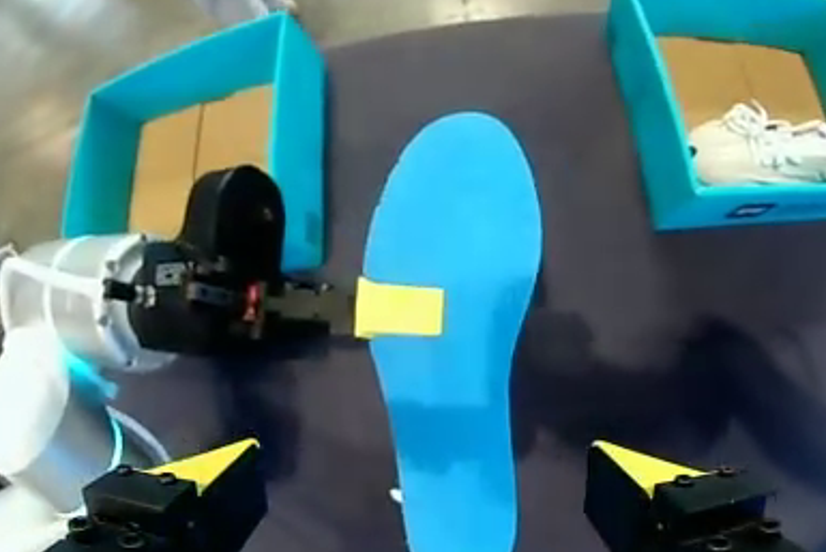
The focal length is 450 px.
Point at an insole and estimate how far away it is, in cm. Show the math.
Position in the image: (451, 252)
Opposite edges: (368, 340), (513, 353)
Span in the image = sqrt((513 - 368)^2 + (353 - 340)^2) = 146 px
Real span ≈ 7.0 cm
Distance from the camera = focal length * real span / span in the image = 450 * 7.0 / 146 = 21.6 cm
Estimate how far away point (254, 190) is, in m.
0.244
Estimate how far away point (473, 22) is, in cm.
56.8
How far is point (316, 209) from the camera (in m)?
0.538
